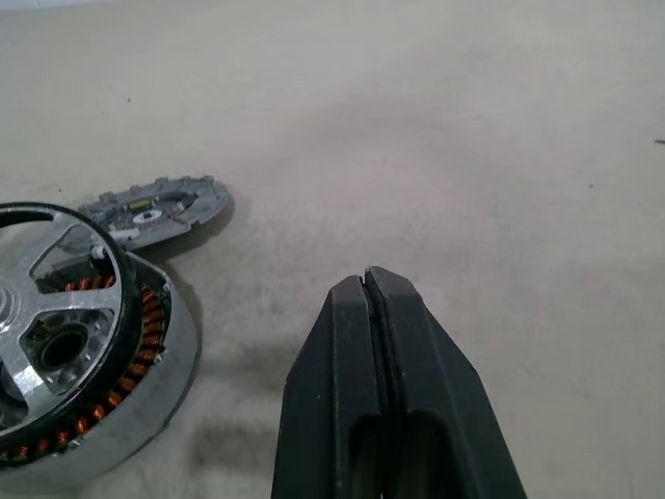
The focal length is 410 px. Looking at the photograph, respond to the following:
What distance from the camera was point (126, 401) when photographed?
0.435ft

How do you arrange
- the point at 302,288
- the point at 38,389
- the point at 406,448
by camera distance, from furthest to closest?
1. the point at 302,288
2. the point at 38,389
3. the point at 406,448

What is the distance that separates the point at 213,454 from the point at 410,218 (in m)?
0.138

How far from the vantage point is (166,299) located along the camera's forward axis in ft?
0.547

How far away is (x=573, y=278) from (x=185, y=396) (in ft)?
0.541

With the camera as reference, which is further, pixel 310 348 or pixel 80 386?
pixel 80 386

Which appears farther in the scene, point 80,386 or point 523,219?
point 523,219

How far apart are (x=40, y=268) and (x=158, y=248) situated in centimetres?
5.5

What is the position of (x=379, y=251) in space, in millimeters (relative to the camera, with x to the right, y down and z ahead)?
(26, 0, 198)

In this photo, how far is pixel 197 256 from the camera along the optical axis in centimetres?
20.9

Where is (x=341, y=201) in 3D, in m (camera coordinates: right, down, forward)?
(0.008, -0.027, 0.227)

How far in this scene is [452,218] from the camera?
207mm

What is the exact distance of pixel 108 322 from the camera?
5.96 inches

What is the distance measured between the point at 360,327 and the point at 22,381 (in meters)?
0.124

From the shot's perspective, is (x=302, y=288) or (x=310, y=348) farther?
(x=302, y=288)

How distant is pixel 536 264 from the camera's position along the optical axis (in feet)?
0.589

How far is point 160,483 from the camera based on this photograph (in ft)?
0.456

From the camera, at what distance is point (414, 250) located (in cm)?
19.6

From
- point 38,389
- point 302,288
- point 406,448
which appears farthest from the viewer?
point 302,288

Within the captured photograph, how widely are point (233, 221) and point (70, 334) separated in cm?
9.8

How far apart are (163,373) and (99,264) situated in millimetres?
63

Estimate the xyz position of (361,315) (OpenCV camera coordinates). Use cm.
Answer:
(0.6, 1.2, 7.4)

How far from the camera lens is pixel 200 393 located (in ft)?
0.521
